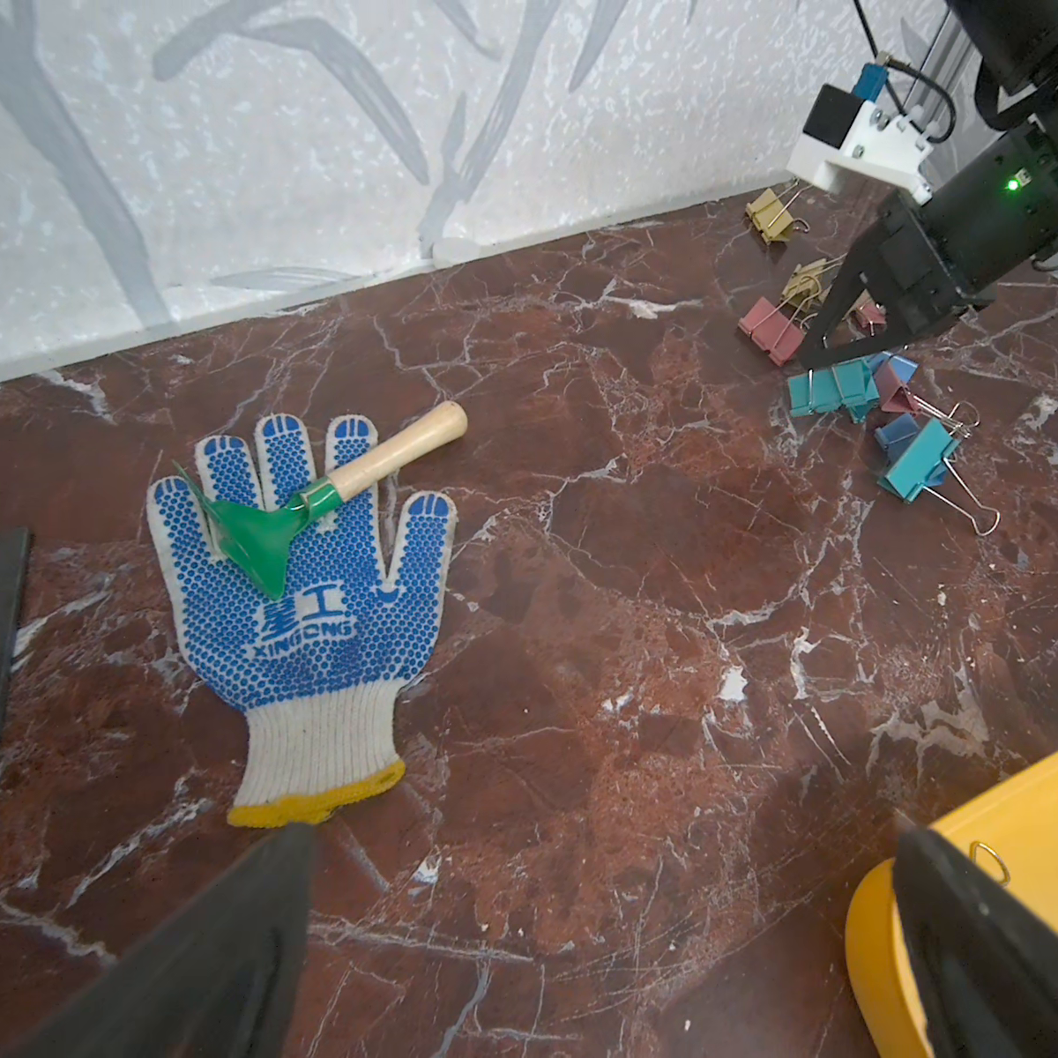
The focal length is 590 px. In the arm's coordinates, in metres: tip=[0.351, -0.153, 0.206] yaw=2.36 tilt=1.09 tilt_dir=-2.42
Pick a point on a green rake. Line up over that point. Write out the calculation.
Green rake: pixel (256, 540)
Going straight down, the gripper lands at: (536, 933)
Gap right in the image ≈ -0.158 m
Gap up in the image ≈ 0.164 m
Image right, in the arm's axes = (cos(yaw), sin(yaw)) = (cos(2.36), sin(2.36)) = (-0.710, 0.704)
Image up, in the arm's axes = (-sin(yaw), cos(yaw)) = (-0.704, -0.710)
Move = gap right × image right + gap up × image up = -0.158 × (-0.710, 0.704) + 0.164 × (-0.704, -0.710) = (-0.003, -0.228) m
New position = tip + move = (0.351, -0.153) + (-0.003, -0.228) = (0.348, -0.381) m
Distance to move = √((-0.003)² + (-0.228)²) = 0.228 m
Lined up before the move (within 0.02 m)? 0.228 ≥ 0.02, so no
